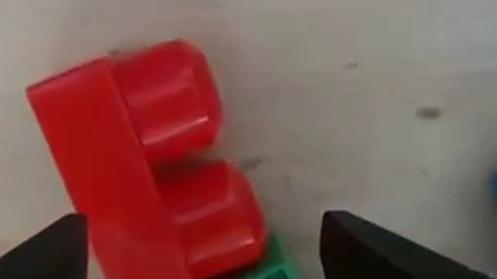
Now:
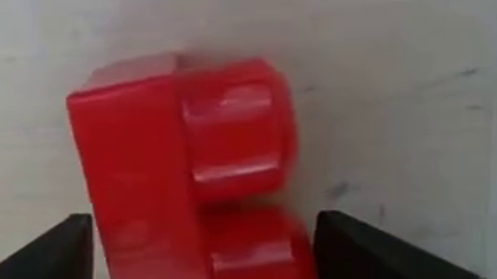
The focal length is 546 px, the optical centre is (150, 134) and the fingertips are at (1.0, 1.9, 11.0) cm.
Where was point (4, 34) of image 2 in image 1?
out of view
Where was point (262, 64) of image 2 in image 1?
[187, 49]
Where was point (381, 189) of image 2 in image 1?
[288, 160]
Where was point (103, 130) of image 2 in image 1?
[61, 113]
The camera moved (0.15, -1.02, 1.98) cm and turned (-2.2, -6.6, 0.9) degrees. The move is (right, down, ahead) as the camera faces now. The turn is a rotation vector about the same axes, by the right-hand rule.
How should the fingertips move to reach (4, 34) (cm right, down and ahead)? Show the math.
Match in image 1: out of view, so can't triangulate
Depth by eye ≈ 12.1 cm
Right of the camera = (x − centre x) × depth ÷ focal length = (4 − 150) × 12.1 ÷ 546 = -3.2 cm
Down from the camera = (y − centre y) × depth ÷ focal length = (34 − 134) × 12.1 ÷ 546 = -2.2 cm
Offset = (right, down, depth) − fingertips = (-3.2, -2.2, 12.1) − (1.0, 1.9, 11.0) = (-4.2, -4.1, 1.1) cm
Between the fingers? no
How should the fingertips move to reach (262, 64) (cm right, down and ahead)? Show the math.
Match in image 1: (187, 49)
Lens distortion: small
With the camera's turn undone = (187, 49) rotated by (2.2, 6.6, -0.9) degrees = (250, 25)
Parallax in y = 25 − 64 = -39 px
Pixels from centre = 25 − 134 = -109 px
Depth = (focal length × move down − pixels from centre × move ahead) ÷ parallax = (546 × (-1.02) − (-109) × 1.98) ÷ (-39) = (-556.92 − (-215.82)) ÷ (-39) = -341.1 ÷ (-39) = 8.7 cm
Right of the camera = (x − centre x) × depth ÷ focal length = (262 − 150) × 8.7 ÷ 546 = 1.8 cm
Down from the camera = (y − centre y) × depth ÷ focal length = (64 − 134) × 8.7 ÷ 546 = -1.1 cm
Offset = (right, down, depth) − fingertips = (1.8, -1.1, 8.7) − (1.0, 1.9, 11.0) = (0.8, -3.0, -2.3) cm
Between the fingers? no
